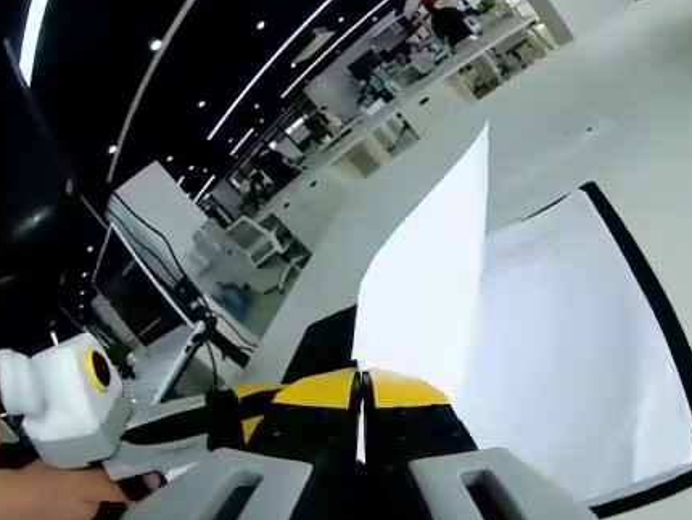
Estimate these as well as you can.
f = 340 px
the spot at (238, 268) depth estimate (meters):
3.71
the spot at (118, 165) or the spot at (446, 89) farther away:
spot at (118, 165)
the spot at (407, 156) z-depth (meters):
0.98
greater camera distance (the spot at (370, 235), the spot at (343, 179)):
spot at (343, 179)
